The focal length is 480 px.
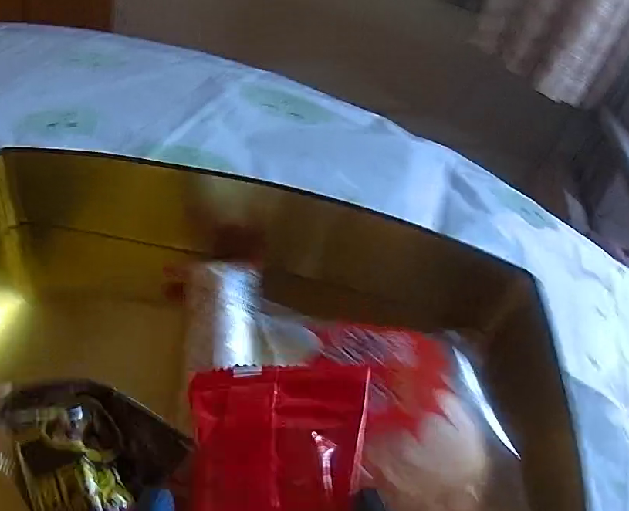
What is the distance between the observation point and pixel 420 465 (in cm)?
13.6

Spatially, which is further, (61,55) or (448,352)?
(61,55)

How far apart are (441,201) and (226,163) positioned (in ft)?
0.49

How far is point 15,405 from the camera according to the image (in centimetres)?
12.6

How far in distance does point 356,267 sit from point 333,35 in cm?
120.8

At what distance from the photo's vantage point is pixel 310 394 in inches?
4.85

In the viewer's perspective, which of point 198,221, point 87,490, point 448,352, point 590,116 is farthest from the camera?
point 590,116

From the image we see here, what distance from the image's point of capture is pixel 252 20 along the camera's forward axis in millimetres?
1302

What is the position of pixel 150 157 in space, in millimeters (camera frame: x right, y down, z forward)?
(-102, -67, 288)

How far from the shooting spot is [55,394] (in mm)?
129

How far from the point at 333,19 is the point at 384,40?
152 millimetres

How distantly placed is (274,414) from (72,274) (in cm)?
14.9

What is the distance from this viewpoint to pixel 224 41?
53.97 inches

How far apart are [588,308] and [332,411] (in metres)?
0.28

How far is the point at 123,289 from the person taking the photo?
0.21m

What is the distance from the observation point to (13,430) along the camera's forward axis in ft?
0.40

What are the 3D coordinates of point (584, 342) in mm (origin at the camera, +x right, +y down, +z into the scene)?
(188, 48, 286)

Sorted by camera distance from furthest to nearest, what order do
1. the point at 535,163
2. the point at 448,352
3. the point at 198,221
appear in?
the point at 535,163
the point at 198,221
the point at 448,352

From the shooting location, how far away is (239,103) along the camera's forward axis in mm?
361

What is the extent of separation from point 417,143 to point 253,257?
0.21 meters

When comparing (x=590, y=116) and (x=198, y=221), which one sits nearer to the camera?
(x=198, y=221)

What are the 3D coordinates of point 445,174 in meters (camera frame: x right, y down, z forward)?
(0.103, -0.067, 0.362)

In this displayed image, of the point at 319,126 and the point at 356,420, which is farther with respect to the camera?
the point at 319,126
